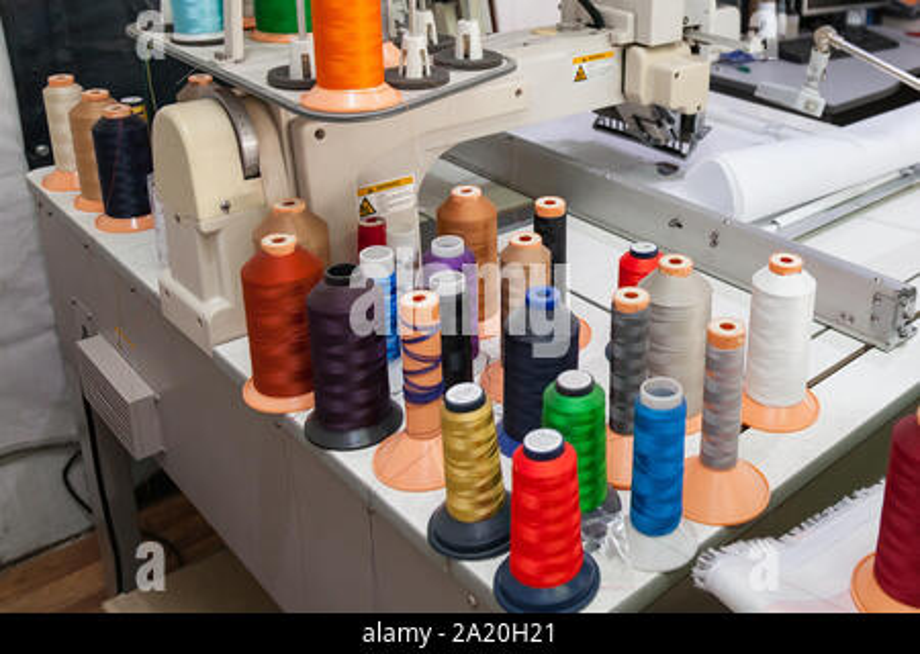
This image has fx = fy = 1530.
- How long would the gray thread spool at (679, 325) be if I held it up to a ruler (feet)?
- Best guess, 0.5 ft.
- Estimate the physical length of the black thread spool at (350, 362) from the picture. In feet, please.
- Approximately 0.5 ft.
- What is the length of the khaki thread spool at (718, 448) at its widest or tallest, whichever is longer (feet)?
- 0.6 ft, roughly.
